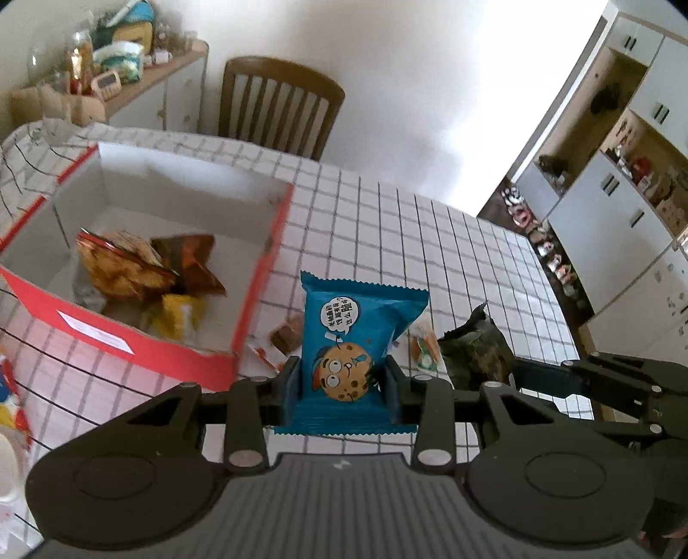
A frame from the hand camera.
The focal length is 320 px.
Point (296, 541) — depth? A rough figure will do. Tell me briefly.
The camera is separated from point (296, 541) by 4cm.
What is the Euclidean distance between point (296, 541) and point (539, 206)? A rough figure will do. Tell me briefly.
A string stretched from point (296, 541) to point (539, 206) would measure 298cm.
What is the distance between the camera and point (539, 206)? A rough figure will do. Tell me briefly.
The distance between the lens and point (539, 206) is 235cm.
